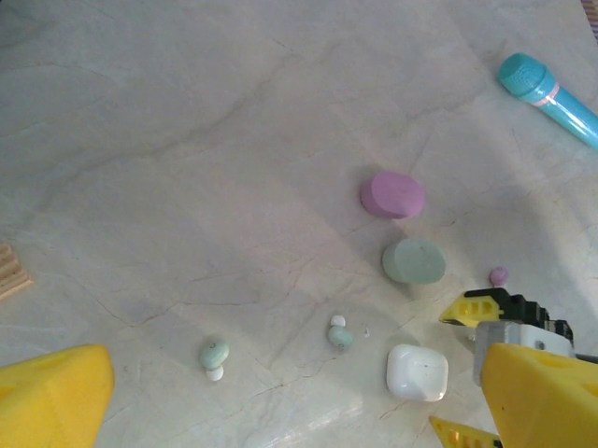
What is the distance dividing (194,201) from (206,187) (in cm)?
1.6

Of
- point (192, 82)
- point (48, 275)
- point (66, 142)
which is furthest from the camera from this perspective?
point (192, 82)

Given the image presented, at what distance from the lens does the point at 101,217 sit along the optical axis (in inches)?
10.31

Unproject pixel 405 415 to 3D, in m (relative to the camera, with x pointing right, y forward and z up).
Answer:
(0.098, 0.322, -0.169)

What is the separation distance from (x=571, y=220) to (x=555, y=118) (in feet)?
0.457

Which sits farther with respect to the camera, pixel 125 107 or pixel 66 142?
pixel 125 107

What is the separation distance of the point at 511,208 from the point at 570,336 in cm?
19.4

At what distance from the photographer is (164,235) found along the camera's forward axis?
10.88 inches

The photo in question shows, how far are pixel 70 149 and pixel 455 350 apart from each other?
1.241 ft

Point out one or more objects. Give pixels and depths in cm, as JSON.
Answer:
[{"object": "white case", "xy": [418, 371], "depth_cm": 31.7}, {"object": "purple case", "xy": [391, 194], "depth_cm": 33.6}, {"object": "pale green case", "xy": [413, 262], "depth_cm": 32.8}, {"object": "purple earbud", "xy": [500, 275], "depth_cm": 38.8}]

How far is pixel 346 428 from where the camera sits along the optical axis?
298 mm

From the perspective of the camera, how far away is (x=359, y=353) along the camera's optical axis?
0.317 meters

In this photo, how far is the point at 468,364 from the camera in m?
0.360

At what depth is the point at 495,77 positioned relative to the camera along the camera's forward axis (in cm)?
47.7

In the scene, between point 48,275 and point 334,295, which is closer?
point 48,275

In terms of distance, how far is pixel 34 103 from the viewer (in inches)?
10.26

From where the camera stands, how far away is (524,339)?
22.1 cm

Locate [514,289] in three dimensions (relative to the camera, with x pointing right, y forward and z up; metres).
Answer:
(0.247, 0.407, -0.072)
